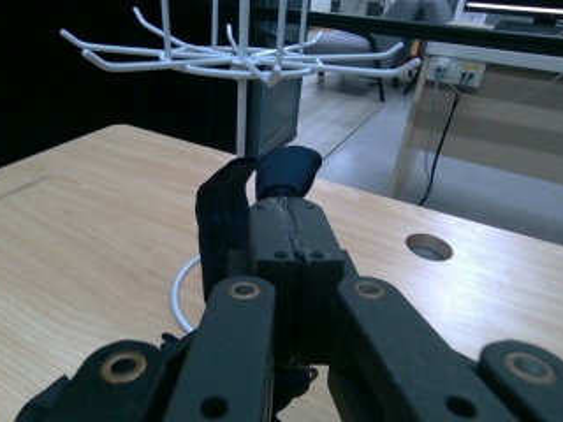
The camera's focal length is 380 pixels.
1. Quick one: depth of pixel (197,18) (cm)? Leave out the unit.
129
2. Quick one: depth of pixel (9,398) (cm)? Leave out the unit.
24
3. Quick one: depth of pixel (74,324) (cm)? Leave out the unit.
30
4. Quick one: depth of pixel (407,273) (cm)? Leave out the unit.
39
5. Quick one: depth of pixel (291,123) (cm)? Leave out the unit.
211
6. Quick one: depth of pixel (486,18) (cm)? Leave out the unit.
161
7. Pixel (498,123) — depth (cm)? Leave out the unit.
134
